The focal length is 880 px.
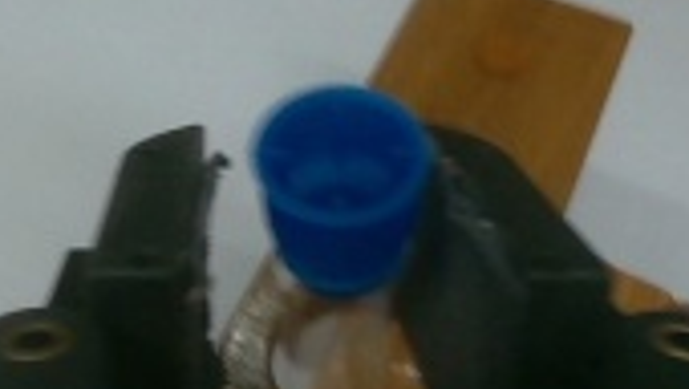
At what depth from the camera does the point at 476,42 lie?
0.145 meters

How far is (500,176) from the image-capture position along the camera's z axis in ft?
0.306

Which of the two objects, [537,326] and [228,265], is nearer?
[537,326]

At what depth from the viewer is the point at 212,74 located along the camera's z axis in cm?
24.7

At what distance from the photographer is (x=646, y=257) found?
22.6cm

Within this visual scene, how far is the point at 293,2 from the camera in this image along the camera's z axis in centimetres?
26.5

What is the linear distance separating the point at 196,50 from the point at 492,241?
186mm

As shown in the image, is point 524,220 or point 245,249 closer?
point 524,220

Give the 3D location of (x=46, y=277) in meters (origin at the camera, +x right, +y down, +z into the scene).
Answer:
(-0.073, 0.020, 0.209)

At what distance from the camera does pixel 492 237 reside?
8.2cm

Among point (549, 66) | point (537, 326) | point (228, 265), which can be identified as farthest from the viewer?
point (228, 265)

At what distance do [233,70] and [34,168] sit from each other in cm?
6.2

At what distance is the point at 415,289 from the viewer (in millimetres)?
93

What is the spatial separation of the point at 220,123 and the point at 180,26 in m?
0.039

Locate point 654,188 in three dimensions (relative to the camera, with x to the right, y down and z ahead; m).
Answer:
(0.078, -0.002, 0.237)

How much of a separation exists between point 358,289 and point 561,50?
0.073 m

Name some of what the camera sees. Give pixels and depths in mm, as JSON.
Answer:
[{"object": "wooden rack", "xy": [500, 46], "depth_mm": 144}, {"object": "blue-capped test tube", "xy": [342, 192], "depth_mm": 79}]

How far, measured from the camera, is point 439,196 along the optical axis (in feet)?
0.295
